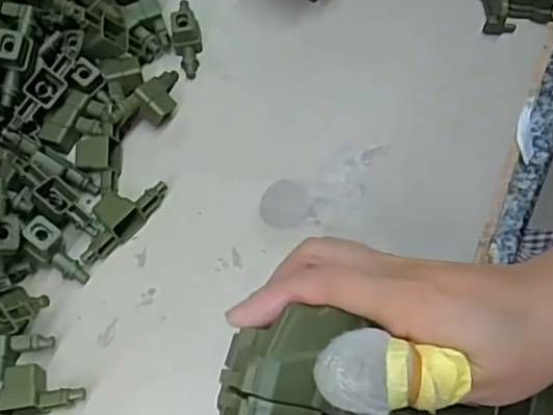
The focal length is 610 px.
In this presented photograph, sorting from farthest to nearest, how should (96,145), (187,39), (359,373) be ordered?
(187,39) > (96,145) > (359,373)

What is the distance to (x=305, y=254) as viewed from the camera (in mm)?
273

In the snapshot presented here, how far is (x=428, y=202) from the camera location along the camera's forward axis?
1.314 ft

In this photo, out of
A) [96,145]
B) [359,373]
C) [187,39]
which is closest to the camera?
[359,373]

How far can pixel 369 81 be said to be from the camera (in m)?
0.444

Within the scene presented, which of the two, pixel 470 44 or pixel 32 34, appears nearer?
pixel 32 34

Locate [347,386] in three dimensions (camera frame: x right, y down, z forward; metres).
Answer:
(0.025, 0.062, 0.213)

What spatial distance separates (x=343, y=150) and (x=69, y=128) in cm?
18.5

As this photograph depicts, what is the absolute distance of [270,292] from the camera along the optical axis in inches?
9.58

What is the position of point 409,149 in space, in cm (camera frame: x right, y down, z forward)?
(9.0, -3.9, 41.4)

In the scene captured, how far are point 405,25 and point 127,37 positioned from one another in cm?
20.9

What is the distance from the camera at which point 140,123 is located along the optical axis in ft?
1.395

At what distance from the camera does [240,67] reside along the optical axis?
444 millimetres

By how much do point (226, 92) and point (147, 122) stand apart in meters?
0.060

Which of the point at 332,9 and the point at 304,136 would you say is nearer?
the point at 304,136

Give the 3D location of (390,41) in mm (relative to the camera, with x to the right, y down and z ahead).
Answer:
(87, -127, 465)

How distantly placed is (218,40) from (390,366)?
1.006ft

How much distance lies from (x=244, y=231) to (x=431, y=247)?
4.71 inches

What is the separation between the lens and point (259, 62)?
44.5cm

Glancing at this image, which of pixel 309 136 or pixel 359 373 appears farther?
pixel 309 136

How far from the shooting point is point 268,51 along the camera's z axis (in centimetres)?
45.2

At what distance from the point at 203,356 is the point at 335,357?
0.156 metres

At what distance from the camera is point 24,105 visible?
1.297 feet
